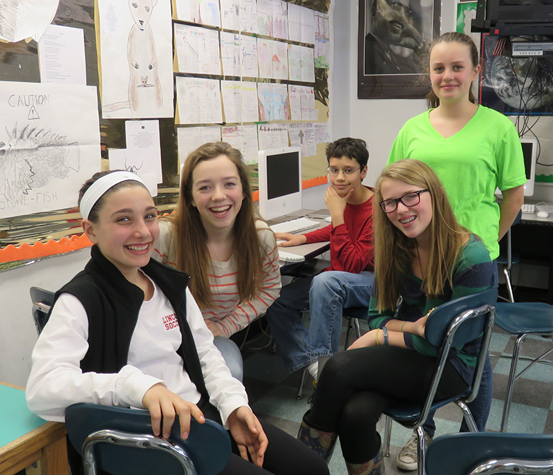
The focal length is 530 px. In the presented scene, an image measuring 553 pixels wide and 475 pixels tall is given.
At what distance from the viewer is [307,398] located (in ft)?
8.17

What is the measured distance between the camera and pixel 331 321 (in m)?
2.17

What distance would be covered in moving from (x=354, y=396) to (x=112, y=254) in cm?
77

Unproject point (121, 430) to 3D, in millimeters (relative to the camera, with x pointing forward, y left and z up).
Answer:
(895, 262, -326)

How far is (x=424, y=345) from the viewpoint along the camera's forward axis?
4.97ft

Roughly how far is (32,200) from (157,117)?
0.75 metres

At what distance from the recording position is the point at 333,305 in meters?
2.16

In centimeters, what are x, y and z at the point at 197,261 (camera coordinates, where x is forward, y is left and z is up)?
(171, 26, -8)

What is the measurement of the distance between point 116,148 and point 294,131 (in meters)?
1.57

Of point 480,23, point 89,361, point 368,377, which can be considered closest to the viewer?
point 89,361

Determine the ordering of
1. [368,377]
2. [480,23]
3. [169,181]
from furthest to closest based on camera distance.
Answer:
1. [480,23]
2. [169,181]
3. [368,377]

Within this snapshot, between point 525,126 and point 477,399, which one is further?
point 525,126

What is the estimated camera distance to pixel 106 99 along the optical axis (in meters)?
2.17

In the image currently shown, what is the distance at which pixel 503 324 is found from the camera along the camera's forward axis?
2.13 m

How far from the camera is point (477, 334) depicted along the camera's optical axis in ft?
4.71

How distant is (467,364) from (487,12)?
264cm

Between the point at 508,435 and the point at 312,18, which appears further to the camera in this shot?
the point at 312,18

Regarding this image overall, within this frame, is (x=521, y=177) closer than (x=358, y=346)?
No

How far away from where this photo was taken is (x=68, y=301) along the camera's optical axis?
1.06 m

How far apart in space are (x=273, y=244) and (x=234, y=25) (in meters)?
1.59

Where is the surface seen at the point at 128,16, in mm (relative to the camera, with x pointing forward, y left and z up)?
(2242, 628, 937)

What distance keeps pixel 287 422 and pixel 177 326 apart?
121 cm

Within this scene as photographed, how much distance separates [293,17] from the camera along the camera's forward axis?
11.3 feet
